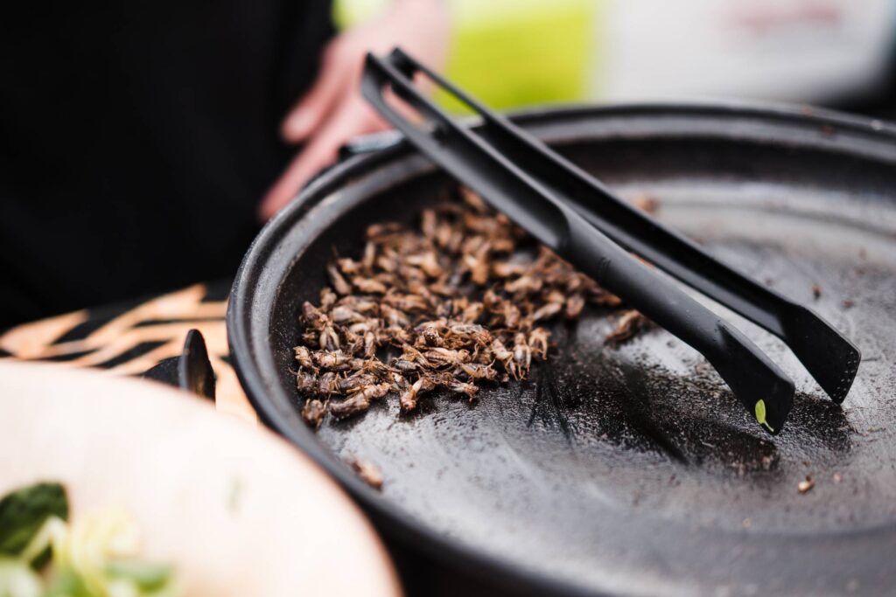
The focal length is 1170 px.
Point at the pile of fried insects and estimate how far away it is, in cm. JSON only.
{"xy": [437, 312], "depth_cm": 53.2}
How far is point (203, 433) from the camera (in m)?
0.39
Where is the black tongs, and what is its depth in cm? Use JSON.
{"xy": [612, 239], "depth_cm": 52.0}
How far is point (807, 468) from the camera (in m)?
0.45
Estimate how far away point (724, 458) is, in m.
0.46
